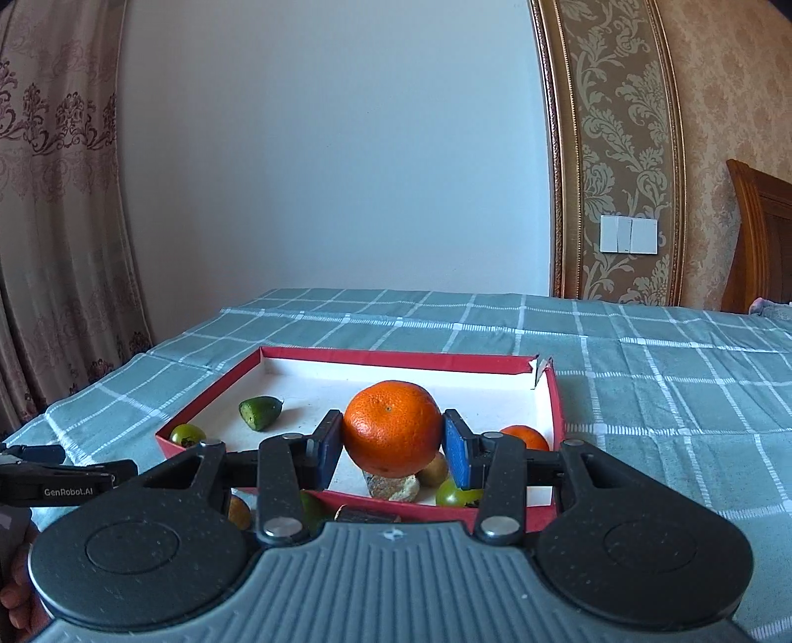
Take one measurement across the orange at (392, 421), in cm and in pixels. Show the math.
Actual size ~ 3.4 cm
Endpoints: (387, 477), (397, 381)
Size in pixels = sqrt((397 - 387)**2 + (477 - 381)**2) = 97 px
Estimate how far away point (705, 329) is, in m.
0.430
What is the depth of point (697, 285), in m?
0.804
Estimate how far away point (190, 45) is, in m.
0.740
